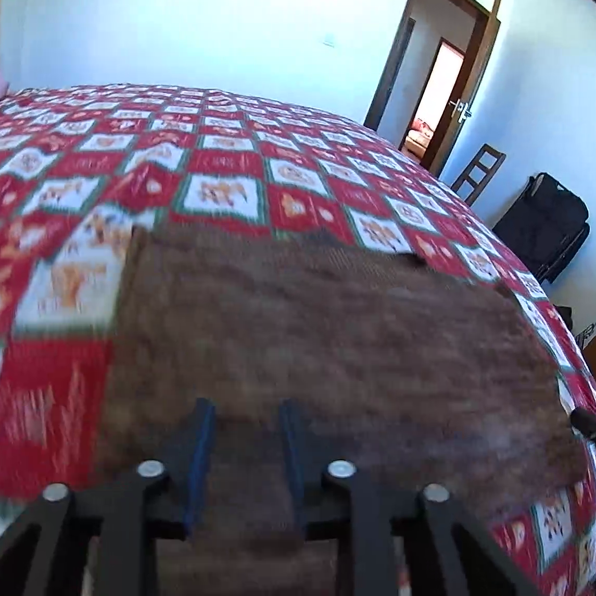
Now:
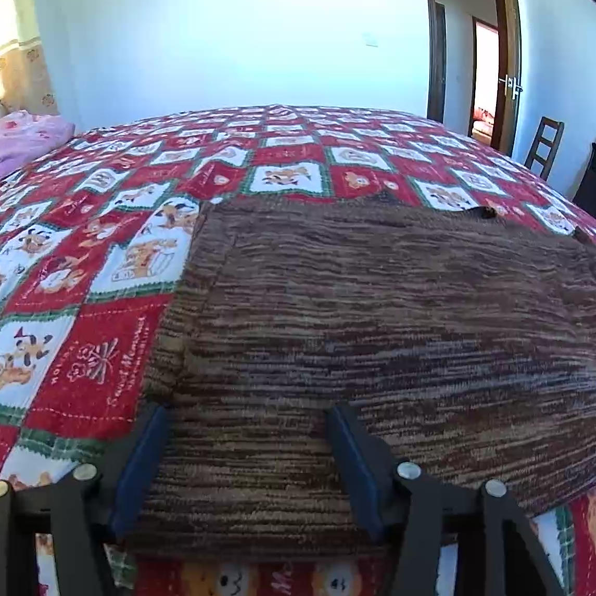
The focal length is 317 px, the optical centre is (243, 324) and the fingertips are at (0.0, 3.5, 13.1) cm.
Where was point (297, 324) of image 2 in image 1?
[237, 399]
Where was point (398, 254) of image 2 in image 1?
[333, 315]
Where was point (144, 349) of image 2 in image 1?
[84, 410]
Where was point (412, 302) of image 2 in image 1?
[344, 374]
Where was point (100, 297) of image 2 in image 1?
[27, 332]
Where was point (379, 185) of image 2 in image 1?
[315, 214]
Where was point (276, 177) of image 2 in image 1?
[212, 192]
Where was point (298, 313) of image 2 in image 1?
[237, 386]
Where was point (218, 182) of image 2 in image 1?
[151, 190]
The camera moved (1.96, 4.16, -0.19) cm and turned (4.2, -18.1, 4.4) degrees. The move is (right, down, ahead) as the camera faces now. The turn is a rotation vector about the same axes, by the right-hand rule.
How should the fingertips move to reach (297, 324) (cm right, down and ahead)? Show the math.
Match in image 1: (237, 399)
Lens distortion: small
Without the rotation = (237, 399) rotated by (-4.2, 18.1, -4.4) degrees = (348, 425)
Parallax in y = 425 - 324 = 101 px
Pixels from centre = 425 - 324 = 101 px
Depth = (focal length · move down - pixels from centre · move ahead) / parallax = (317 · 4.16 - 101 · (-0.19)) / 101 = (1318.72 - (-19.19)) / 101 = 1337.91 / 101 = 13.2 cm
Right of the camera = (x - centre x) · depth / focal length = (297 - 243) · 13.2 / 317 = 2.2 cm
Down from the camera = (y - centre y) · depth / focal length = (324 - 324) · 13.2 / 317 = 0.0 cm
Offset = (right, down, depth) - fingertips = (2.2, 0.0, 13.2) - (0.0, 3.5, 13.1) = (2.2, -3.5, 0.1) cm
Between the fingers? no
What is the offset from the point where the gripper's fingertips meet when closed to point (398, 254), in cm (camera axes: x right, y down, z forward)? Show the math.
Match in image 1: (333, 315)
Lens distortion: too large to triangulate
Depth ≈ 17.5 cm
Right of the camera ≈ 9.5 cm
Down from the camera ≈ -4.3 cm
Offset = (right, down, depth) - fingertips = (9.5, -4.3, 17.5) - (0.0, 3.5, 13.1) = (9.5, -7.8, 4.4) cm
Between the fingers? no
